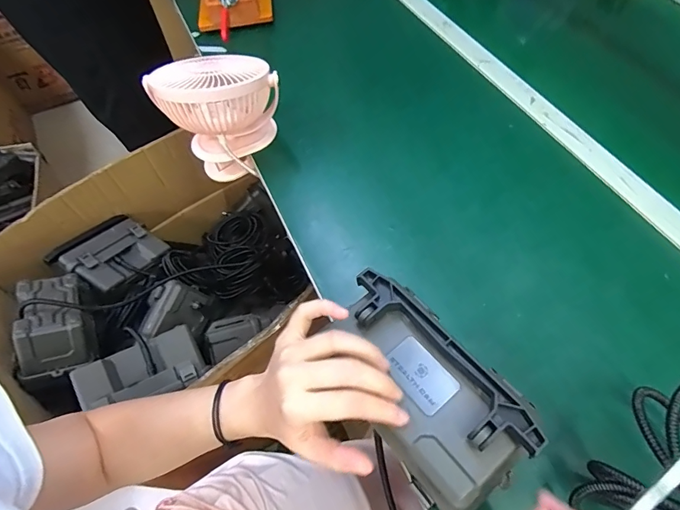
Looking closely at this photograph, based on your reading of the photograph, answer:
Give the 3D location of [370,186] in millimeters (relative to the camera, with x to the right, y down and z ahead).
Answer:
(42, -94, 563)

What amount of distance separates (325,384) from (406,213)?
0.300 metres

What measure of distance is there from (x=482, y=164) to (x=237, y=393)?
0.429m

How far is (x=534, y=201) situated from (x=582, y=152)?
3.99 inches

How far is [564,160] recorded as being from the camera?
54.8 cm

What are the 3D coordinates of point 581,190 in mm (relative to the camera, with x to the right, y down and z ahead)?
(314, -84, 523)

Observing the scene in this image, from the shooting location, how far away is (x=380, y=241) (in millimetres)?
509

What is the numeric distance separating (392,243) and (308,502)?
0.344 m

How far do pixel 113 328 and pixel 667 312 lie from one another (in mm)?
787

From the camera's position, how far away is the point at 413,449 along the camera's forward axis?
0.944 ft

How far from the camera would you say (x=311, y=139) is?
0.610 meters

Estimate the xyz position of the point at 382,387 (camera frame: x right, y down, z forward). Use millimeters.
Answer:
(31, 93, 290)

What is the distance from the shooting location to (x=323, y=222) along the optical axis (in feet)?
1.740

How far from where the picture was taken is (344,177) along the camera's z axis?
572 millimetres

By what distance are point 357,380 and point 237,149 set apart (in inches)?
17.32

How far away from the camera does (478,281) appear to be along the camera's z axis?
47.1 centimetres

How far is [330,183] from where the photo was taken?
22.28 inches

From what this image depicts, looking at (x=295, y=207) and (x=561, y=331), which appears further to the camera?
(x=295, y=207)

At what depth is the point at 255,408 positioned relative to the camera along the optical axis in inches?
13.34

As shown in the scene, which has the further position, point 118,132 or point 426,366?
point 118,132

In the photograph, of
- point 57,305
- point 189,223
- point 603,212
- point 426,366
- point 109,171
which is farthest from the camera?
point 189,223

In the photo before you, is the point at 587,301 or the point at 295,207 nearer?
the point at 587,301

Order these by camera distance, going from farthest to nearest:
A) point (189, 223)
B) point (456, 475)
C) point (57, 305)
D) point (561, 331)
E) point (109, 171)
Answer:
point (189, 223) → point (109, 171) → point (57, 305) → point (561, 331) → point (456, 475)
